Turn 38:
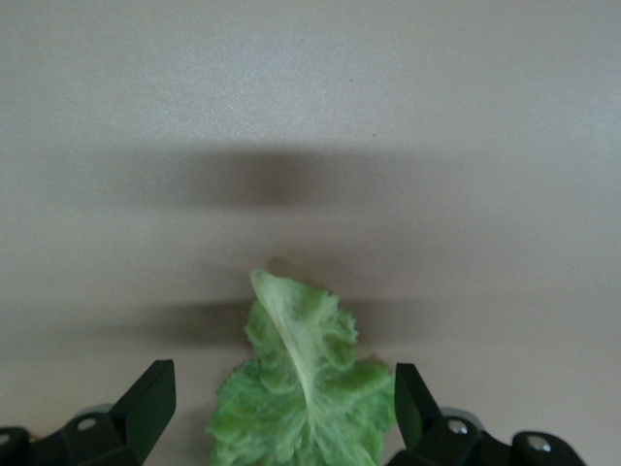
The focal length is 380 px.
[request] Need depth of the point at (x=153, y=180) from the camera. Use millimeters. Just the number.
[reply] 191
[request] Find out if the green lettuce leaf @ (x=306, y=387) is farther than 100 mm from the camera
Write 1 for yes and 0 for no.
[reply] 1
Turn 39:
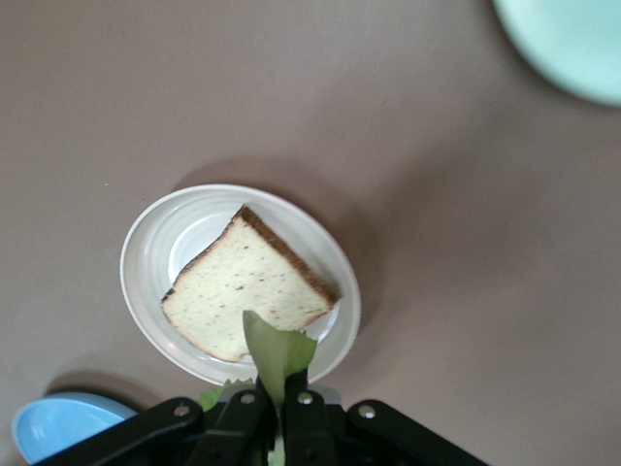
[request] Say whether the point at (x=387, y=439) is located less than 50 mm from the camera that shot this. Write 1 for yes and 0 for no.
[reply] 0
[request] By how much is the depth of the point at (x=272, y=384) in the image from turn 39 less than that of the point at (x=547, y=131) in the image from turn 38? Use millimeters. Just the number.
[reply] 77
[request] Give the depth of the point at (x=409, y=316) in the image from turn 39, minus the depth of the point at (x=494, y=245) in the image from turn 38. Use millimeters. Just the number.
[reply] 94
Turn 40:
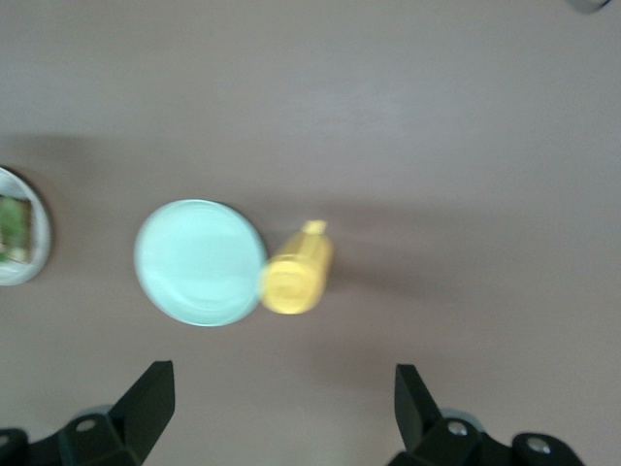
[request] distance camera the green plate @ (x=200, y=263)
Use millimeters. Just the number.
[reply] 580
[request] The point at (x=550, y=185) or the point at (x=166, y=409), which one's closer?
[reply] point at (x=166, y=409)
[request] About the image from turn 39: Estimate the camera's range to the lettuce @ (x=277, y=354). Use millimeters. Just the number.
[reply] 135
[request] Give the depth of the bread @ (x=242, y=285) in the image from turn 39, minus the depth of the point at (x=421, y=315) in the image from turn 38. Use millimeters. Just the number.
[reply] 80
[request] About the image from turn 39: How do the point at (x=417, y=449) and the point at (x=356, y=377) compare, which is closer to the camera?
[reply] point at (x=417, y=449)
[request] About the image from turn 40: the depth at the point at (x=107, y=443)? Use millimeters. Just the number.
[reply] 99
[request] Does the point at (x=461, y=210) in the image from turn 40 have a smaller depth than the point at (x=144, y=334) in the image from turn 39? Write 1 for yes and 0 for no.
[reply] 0
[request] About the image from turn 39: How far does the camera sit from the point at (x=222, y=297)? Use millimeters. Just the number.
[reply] 314
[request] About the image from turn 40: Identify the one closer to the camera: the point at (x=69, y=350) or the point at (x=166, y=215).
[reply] point at (x=166, y=215)
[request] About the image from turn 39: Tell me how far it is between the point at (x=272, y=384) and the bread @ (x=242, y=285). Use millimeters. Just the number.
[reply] 183
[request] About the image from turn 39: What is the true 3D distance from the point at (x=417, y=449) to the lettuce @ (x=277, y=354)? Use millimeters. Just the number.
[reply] 57
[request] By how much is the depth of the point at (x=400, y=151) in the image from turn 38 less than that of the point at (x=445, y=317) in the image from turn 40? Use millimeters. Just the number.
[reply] 361
